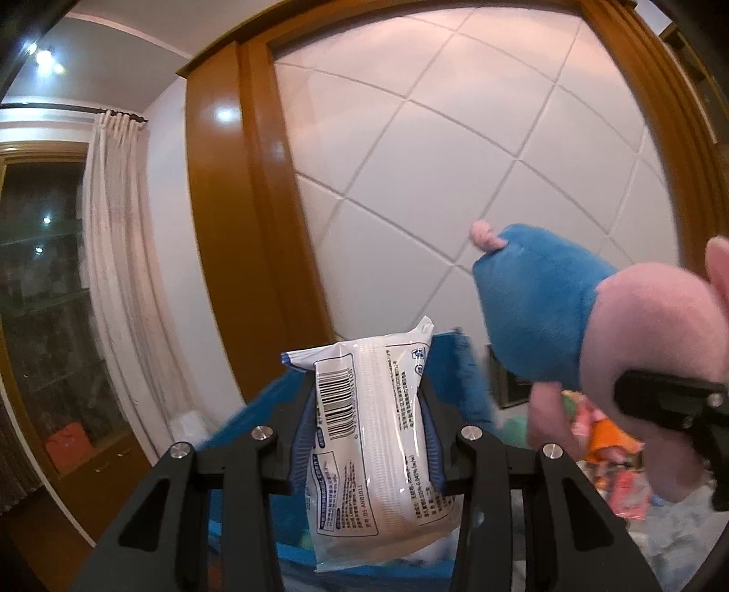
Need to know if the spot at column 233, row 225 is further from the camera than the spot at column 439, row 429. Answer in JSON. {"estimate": true}
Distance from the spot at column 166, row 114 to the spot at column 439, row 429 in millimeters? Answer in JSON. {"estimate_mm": 1890}
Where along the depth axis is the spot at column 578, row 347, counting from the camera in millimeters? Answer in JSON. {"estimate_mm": 95}
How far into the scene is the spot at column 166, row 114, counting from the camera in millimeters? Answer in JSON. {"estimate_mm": 1008}
